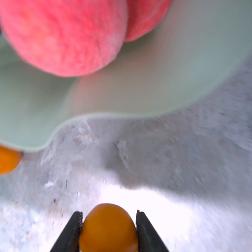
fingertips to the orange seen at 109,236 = 19mm
